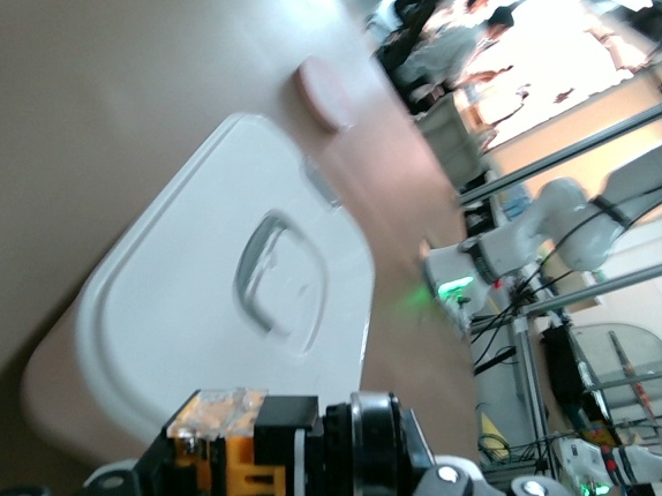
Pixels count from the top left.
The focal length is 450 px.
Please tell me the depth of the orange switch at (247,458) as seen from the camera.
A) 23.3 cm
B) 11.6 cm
B
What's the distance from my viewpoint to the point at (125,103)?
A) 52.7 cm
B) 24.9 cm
A
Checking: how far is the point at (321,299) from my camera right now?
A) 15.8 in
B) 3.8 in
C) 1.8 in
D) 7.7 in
A
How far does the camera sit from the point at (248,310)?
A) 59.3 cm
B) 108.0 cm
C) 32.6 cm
C
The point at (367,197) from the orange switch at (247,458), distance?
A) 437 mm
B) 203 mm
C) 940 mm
C
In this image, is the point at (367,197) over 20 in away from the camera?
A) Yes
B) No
A
